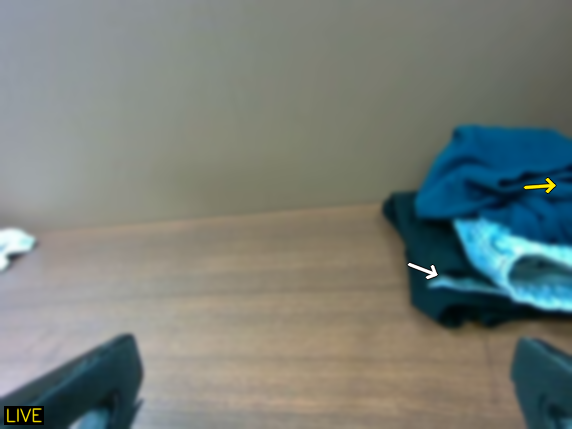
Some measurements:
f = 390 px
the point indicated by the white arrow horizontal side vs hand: right
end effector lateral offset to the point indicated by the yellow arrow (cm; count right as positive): 21
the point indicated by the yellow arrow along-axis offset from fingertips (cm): 28
